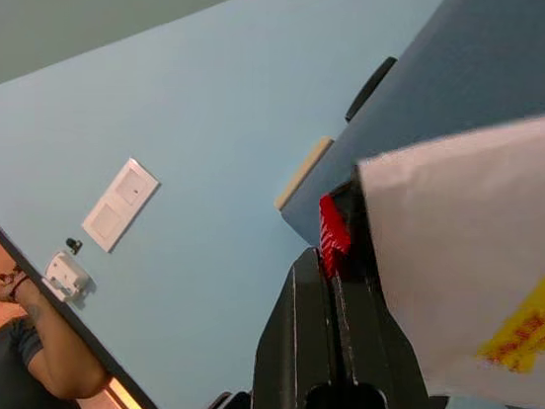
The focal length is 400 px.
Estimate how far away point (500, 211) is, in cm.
9.1
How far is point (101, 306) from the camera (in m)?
0.790
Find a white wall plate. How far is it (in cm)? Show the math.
Location: (120, 205)
Opposite edges: (93, 240), (145, 170)
Apparent size = √((145 − 93)² + (240 − 170)²) = 87 px
Actual size ≈ 17.3 cm
Distance = focal length × actual size ÷ apparent size = 400 × 17.3 ÷ 87 = 79.5 cm
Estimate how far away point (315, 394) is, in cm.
6.4
